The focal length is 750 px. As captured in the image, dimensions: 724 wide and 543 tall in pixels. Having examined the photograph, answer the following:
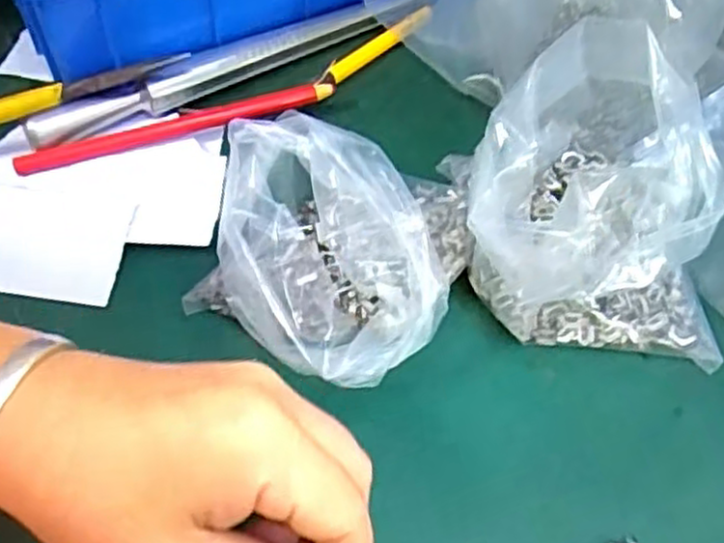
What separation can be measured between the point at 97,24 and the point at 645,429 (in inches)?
11.87

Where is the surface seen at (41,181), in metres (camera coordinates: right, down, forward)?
(-0.152, -0.043, 0.347)

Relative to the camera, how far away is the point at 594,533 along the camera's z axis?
0.917ft

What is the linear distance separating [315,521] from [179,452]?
43mm

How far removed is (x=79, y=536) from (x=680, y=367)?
23.7 centimetres

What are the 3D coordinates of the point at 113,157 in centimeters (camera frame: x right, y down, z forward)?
(-12.0, -5.5, 35.5)

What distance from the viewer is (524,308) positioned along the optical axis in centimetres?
31.3

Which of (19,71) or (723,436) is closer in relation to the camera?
(723,436)

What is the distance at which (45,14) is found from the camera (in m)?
0.319

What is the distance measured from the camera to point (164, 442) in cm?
19.9

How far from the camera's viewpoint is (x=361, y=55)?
1.344ft

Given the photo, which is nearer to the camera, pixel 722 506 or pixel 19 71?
pixel 722 506

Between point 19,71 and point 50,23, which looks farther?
point 19,71

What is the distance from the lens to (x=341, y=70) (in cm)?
39.8

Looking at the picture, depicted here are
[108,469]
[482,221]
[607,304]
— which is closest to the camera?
[108,469]

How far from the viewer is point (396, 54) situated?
41.7 cm

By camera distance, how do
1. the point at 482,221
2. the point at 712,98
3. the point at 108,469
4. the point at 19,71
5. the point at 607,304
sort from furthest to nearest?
1. the point at 19,71
2. the point at 712,98
3. the point at 607,304
4. the point at 482,221
5. the point at 108,469

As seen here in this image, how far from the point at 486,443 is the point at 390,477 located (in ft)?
0.134

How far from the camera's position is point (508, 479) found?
11.41 inches

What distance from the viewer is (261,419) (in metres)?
0.206

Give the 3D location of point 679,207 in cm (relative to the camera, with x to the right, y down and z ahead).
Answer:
(11.4, -2.3, 27.6)

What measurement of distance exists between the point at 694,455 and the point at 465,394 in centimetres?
8.9

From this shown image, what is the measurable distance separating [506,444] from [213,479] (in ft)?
0.450
